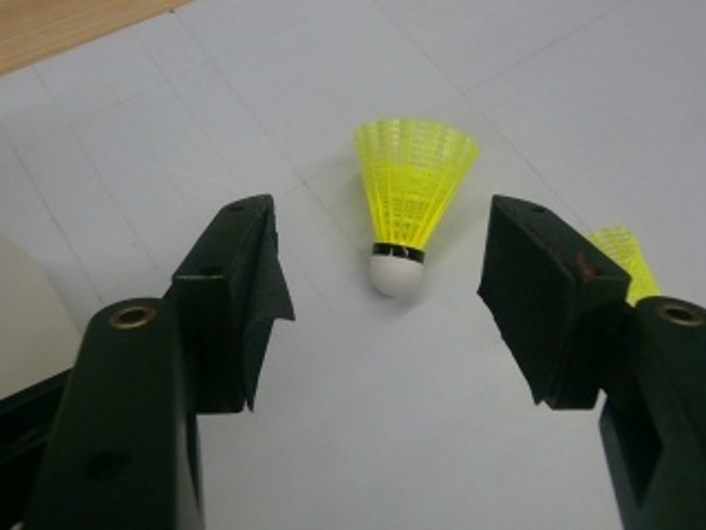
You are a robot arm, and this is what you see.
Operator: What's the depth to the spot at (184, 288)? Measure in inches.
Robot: Maybe 3.1 in.
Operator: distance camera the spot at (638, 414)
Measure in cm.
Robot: 7.2 cm or so.
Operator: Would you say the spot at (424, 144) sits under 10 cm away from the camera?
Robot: Nope.
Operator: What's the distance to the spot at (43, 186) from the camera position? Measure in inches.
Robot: The spot at (43, 186) sits about 10.0 in away.
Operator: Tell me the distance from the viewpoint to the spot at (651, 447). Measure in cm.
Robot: I'd say 6.9 cm.
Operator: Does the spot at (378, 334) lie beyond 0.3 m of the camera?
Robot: Nope.
